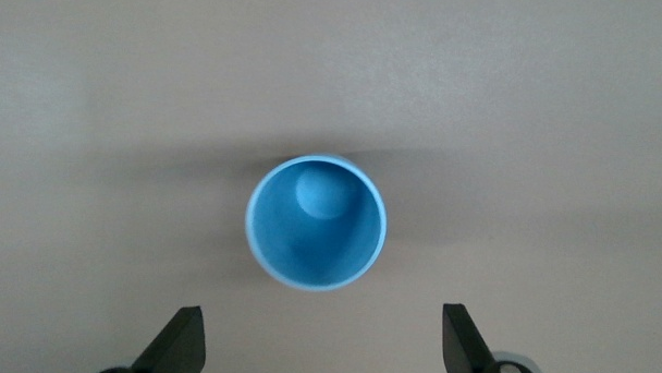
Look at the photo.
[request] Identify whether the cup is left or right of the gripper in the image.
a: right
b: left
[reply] b
